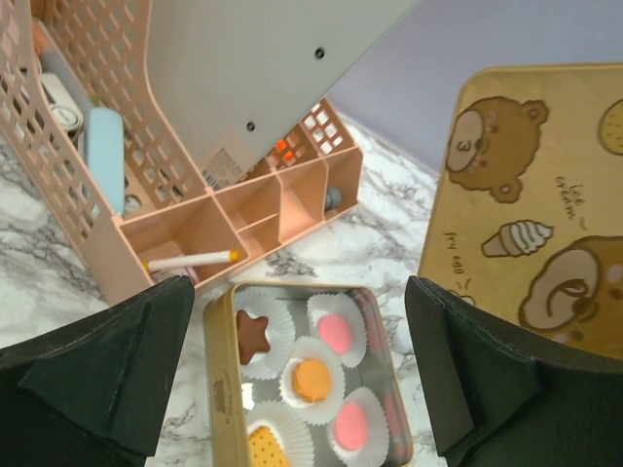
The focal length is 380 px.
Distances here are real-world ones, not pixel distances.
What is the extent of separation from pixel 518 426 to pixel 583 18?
0.685m

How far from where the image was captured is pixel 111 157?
12.36 inches

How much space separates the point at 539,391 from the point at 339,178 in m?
0.465

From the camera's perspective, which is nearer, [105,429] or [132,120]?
[105,429]

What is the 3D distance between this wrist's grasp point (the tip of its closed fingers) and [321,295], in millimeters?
276

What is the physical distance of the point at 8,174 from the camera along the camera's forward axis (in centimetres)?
30.6

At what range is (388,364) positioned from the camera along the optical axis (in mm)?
403

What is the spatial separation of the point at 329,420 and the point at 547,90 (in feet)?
1.053

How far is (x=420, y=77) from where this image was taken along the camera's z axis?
24.67 inches

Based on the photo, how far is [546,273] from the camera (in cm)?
22.0

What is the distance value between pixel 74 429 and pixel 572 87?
260mm

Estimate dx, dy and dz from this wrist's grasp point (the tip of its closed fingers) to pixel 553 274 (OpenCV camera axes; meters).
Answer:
(0.145, 0.002, 0.069)

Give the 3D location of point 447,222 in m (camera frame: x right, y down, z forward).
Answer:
(0.086, -0.010, 0.247)

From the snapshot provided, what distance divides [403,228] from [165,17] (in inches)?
17.98

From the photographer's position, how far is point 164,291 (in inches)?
4.86

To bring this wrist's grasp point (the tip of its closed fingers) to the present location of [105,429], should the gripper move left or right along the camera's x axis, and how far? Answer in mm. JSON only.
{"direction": "left", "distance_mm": 42}

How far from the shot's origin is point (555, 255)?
0.714 feet

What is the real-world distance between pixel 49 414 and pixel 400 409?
0.373 m

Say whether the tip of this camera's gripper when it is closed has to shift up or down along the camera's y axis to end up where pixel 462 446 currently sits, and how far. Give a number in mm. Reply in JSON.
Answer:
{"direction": "down", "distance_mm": 33}

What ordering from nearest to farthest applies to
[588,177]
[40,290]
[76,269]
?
[588,177]
[40,290]
[76,269]

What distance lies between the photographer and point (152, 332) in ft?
0.369

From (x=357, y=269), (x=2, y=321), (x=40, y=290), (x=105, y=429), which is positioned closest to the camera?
(x=105, y=429)

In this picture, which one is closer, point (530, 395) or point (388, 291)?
point (530, 395)

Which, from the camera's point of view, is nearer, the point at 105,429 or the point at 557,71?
the point at 105,429

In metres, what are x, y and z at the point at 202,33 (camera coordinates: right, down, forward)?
(-0.094, -0.172, 0.317)

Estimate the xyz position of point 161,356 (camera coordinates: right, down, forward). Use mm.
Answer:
(-48, 37, 119)

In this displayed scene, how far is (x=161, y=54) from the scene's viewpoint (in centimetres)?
33.7
